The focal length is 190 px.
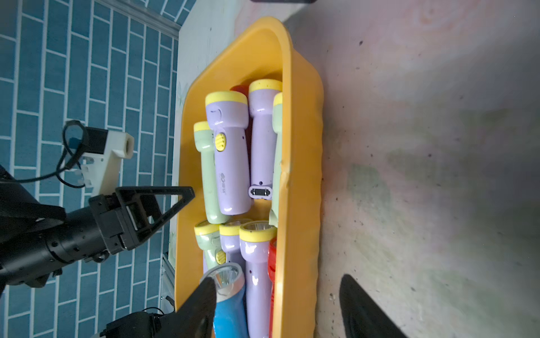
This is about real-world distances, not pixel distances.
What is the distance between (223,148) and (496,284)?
0.23m

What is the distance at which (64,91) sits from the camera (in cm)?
50.4

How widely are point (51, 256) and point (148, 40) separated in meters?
0.66

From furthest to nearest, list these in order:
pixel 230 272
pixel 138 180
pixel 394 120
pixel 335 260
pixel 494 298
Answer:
pixel 138 180, pixel 230 272, pixel 335 260, pixel 394 120, pixel 494 298

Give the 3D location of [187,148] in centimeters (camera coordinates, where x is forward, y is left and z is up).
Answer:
(27.9, 12.5, 3.7)

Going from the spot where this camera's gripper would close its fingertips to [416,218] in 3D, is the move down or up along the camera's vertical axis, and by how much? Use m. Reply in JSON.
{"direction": "up", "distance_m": 0.022}

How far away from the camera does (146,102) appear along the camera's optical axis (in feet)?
2.06

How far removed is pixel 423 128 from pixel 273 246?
0.15 meters

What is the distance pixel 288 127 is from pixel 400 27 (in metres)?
0.12

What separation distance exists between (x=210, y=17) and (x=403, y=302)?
0.56 meters

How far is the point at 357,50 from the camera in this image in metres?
0.17

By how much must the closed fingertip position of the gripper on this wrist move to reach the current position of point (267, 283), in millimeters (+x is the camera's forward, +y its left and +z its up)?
(102, 5, -54)

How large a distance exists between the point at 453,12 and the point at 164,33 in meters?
0.80

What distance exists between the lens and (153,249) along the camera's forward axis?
2.168ft

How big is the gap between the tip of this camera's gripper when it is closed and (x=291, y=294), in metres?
0.05

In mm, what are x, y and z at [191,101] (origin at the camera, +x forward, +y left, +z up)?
(270, 116, 98)

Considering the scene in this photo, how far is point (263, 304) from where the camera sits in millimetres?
194

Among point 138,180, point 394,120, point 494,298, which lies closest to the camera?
point 494,298

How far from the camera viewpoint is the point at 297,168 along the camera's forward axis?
0.452 feet

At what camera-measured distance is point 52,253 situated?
220 mm

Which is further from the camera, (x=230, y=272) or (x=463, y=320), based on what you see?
(x=230, y=272)

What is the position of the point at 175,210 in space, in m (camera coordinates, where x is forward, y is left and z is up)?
(0.254, 0.129, -0.044)

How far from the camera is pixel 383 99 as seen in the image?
15.3 centimetres

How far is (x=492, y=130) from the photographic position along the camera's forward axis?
0.358ft

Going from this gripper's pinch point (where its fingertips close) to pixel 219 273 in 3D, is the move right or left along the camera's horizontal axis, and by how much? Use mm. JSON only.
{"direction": "left", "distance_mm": 59}

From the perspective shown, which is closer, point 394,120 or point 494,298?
point 494,298
